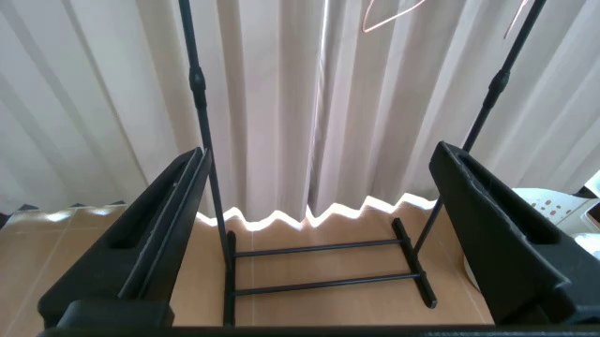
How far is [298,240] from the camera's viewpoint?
133.2 cm

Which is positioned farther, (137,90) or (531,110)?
(531,110)

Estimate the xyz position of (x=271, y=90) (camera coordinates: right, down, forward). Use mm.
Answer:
(-83, -246, 981)

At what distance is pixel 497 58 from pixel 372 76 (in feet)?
1.367

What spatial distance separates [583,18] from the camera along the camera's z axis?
0.932 meters

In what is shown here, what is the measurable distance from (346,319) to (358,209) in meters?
0.508

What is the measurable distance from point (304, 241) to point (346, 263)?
19.9 centimetres

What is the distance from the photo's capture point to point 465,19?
2.903ft

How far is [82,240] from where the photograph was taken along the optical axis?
129.0cm

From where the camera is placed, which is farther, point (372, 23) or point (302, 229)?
point (302, 229)

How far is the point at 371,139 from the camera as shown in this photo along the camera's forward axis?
1152 mm

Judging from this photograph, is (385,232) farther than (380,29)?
Yes

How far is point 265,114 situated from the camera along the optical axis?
1.030 m

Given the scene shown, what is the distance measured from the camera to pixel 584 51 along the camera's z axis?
101.4cm

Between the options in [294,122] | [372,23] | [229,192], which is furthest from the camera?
[229,192]

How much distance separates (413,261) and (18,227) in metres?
1.694

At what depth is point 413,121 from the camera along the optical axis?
3.716 ft

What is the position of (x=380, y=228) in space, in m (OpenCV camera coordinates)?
(0.378, 0.282, 1.396)

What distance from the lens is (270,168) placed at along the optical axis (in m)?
1.201

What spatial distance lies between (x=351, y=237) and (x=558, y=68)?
97.5 centimetres

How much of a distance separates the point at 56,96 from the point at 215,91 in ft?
1.659

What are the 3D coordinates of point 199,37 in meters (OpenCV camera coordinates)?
(-0.273, -0.360, 0.852)

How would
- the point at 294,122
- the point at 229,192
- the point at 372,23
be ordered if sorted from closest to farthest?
the point at 372,23 < the point at 294,122 < the point at 229,192
